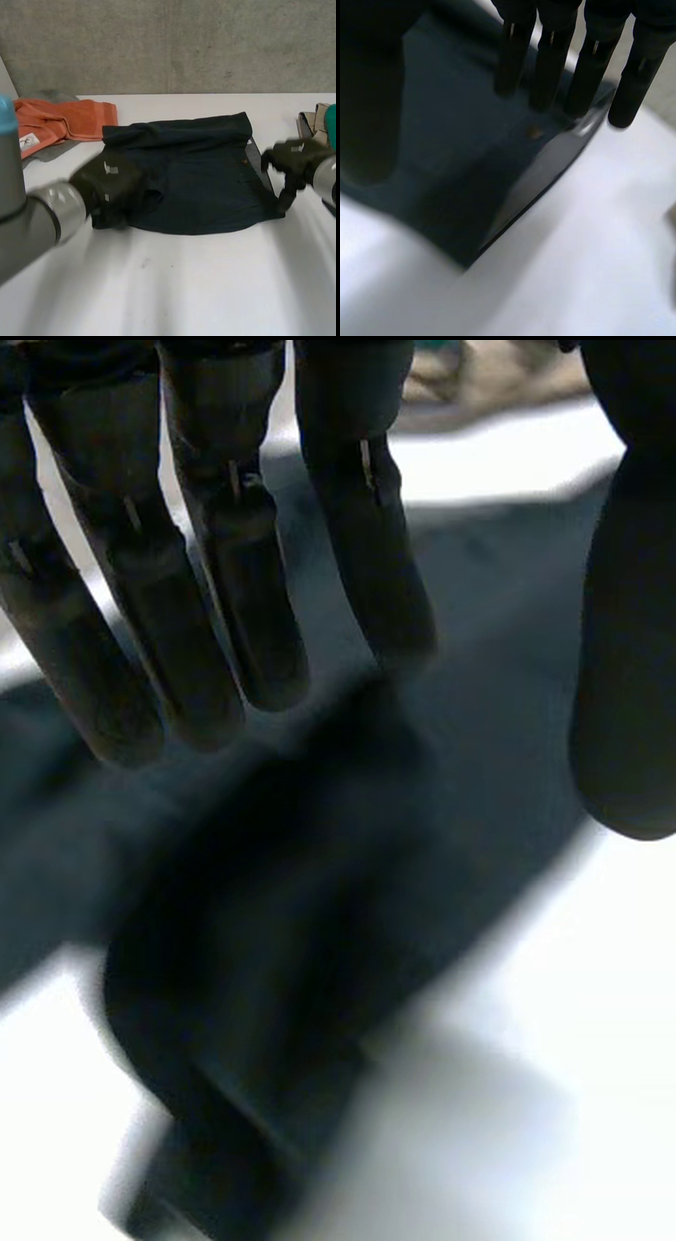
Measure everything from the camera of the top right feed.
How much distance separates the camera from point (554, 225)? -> 25.8 cm
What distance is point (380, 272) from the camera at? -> 17.3 cm
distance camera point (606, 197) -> 32.0 cm
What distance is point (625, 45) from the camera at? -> 58.2 cm
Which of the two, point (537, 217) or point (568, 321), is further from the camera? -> point (537, 217)
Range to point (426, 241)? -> 19.7 cm
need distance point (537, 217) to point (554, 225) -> 1.8 cm
